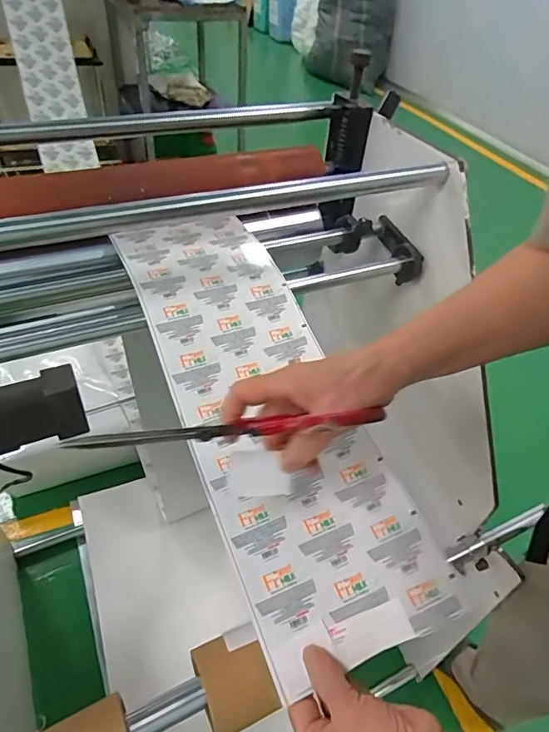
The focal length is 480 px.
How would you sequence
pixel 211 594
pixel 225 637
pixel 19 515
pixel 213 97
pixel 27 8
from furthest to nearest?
pixel 213 97 → pixel 27 8 → pixel 19 515 → pixel 211 594 → pixel 225 637

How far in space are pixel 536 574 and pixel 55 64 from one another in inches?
74.44

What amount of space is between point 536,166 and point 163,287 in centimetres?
259.6

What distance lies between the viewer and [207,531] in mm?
1122

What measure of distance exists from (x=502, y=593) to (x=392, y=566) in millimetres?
384

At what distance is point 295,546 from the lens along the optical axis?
42.0 cm

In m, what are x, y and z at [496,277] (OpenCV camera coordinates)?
(0.166, -0.066, 0.363)

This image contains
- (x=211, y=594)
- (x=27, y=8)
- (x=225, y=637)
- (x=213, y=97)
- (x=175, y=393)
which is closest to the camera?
(x=175, y=393)

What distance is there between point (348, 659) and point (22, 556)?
98.7 centimetres

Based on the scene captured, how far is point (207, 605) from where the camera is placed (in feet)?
3.318

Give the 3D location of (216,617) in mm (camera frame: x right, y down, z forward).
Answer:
(-120, 522, 1005)

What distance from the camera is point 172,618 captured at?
98.7cm

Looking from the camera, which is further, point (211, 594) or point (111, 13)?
point (111, 13)

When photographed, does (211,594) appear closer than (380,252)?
No

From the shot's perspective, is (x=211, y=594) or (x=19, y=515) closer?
(x=211, y=594)

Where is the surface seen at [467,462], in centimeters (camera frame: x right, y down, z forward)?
(27.8, 14.0, 69.8)

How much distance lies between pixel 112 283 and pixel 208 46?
233.3cm

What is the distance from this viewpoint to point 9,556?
1.067 meters

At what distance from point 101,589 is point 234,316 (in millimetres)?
783

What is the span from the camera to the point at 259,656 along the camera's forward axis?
549 millimetres

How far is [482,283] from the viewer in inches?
14.32

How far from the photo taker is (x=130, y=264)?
0.559m

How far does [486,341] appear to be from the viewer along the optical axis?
0.361m
